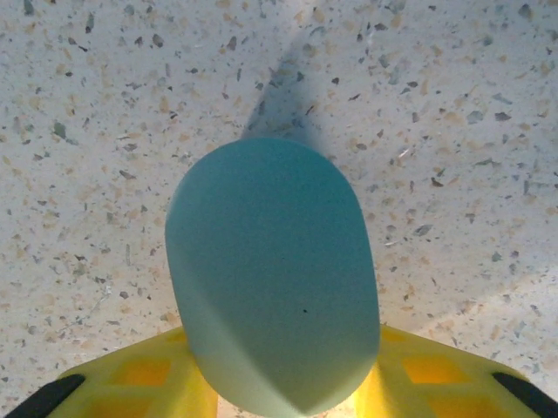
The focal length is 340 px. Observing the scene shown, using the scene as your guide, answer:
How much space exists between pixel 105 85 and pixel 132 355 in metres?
0.07

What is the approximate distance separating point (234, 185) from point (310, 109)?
0.03 metres

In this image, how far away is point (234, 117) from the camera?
0.09 metres

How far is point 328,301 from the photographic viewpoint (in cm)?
6.6

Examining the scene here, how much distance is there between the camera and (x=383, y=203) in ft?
0.29

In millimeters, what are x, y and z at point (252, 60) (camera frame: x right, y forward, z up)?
(-7, 85, 38)

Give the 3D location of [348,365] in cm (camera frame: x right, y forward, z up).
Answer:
(1.4, 6.8, -3.1)

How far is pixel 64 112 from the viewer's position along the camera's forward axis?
0.09 metres

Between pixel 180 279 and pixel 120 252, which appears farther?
pixel 120 252

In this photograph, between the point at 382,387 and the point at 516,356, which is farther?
the point at 516,356

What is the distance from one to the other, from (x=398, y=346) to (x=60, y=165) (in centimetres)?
9.6

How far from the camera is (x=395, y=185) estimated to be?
87 millimetres

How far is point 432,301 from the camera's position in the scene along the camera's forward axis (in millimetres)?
90

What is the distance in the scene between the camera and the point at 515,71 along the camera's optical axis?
0.08 metres

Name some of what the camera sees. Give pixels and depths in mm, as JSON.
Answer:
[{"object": "light-blue charging case", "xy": [271, 271], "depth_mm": 65}]

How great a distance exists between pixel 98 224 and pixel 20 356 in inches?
1.86

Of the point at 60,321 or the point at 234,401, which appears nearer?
the point at 234,401

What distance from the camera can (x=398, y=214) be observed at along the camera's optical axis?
88 mm
